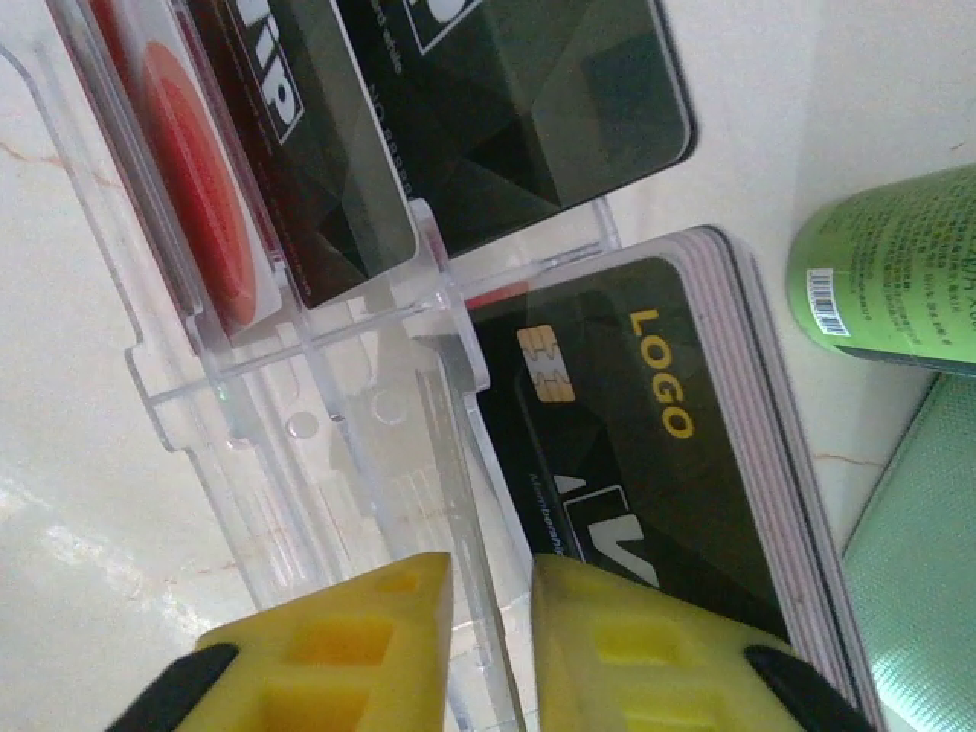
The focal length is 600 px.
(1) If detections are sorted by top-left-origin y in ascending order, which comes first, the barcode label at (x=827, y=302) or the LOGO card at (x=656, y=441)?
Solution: the barcode label
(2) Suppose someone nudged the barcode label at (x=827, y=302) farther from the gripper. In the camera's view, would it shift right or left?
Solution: right
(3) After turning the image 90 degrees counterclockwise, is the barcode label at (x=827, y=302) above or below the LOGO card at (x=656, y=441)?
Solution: above
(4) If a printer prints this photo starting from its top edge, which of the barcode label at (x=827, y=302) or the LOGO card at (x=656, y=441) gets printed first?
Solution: the barcode label
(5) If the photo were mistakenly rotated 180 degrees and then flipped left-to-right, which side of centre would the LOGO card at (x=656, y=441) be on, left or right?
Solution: right
